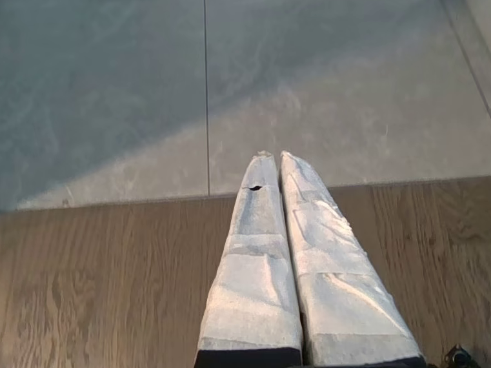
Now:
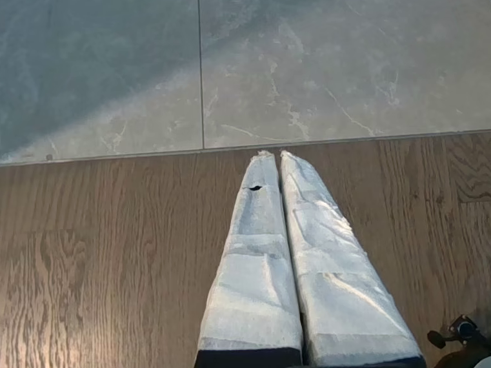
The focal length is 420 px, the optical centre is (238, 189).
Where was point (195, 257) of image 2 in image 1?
[199, 296]
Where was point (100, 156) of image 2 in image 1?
[112, 201]
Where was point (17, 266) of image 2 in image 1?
[28, 305]
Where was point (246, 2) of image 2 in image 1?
[248, 67]
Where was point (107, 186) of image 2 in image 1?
[118, 228]
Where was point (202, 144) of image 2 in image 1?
[208, 191]
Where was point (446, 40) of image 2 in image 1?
[430, 99]
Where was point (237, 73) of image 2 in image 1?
[240, 128]
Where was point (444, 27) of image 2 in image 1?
[428, 87]
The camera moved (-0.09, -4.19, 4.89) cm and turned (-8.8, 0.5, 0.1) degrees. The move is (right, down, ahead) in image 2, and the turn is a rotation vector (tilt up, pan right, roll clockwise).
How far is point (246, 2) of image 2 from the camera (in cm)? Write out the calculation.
Match in image 1: (248, 67)
Lens distortion: small
With the camera's turn undone = (248, 67) rotated by (8.8, -0.5, -0.1) degrees = (245, -7)
Disparity in y = -7 − 2 = -9 px, too small to triangulate
Depth ≈ 88.0 cm
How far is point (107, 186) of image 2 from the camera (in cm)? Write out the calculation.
Match in image 1: (118, 228)
Lens distortion: small
With the camera's turn undone = (118, 228) rotated by (8.8, -0.5, -0.1) degrees = (114, 164)
Disparity in y = 164 − 186 = -22 px
Pixels from centre = 164 − 189 = -25 px
Depth = (focal length × move down − pixels from centre × move ahead) ÷ disparity = (420 × (-4.19) − (-25) × 4.89) ÷ (-22) = (-1759.8 − (-122.25)) ÷ (-22) = -1637.55 ÷ (-22) = 74.4 cm
